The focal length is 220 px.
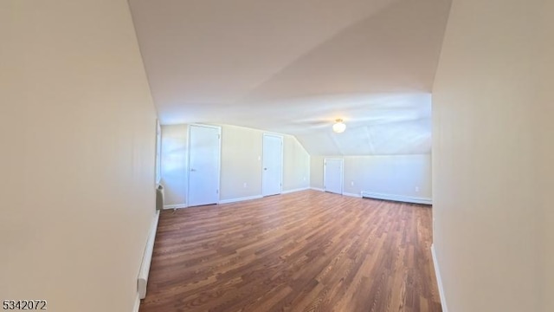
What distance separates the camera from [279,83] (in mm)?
2307

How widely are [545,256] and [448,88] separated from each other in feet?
4.42

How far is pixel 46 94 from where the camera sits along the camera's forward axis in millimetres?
502

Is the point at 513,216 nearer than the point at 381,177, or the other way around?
the point at 513,216

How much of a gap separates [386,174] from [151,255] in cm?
606

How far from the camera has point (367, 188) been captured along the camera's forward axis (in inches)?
265

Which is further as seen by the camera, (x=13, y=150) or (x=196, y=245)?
(x=196, y=245)

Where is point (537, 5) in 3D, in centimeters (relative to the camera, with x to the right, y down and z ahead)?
(62, -36, 52)

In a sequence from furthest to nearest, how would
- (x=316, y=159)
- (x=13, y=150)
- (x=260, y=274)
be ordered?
(x=316, y=159) → (x=260, y=274) → (x=13, y=150)

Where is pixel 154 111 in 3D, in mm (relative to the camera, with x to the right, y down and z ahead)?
(-1690, -615, 2986)

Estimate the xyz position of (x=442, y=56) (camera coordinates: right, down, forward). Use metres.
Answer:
(1.24, -0.74, 1.61)

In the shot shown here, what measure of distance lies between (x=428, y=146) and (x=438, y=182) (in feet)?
12.5

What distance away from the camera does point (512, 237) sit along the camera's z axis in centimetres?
62

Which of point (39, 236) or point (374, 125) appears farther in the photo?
point (374, 125)

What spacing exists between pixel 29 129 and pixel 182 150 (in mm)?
4851

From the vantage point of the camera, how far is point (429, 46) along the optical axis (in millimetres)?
1591

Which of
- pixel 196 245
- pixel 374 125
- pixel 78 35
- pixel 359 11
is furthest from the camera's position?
pixel 374 125

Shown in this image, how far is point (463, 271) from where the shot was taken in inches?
44.4

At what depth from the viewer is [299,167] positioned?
8.30 meters

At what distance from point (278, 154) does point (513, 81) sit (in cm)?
663

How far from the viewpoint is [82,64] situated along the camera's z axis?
68 centimetres

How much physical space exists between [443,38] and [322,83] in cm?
106

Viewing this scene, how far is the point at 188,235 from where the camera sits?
3.24m
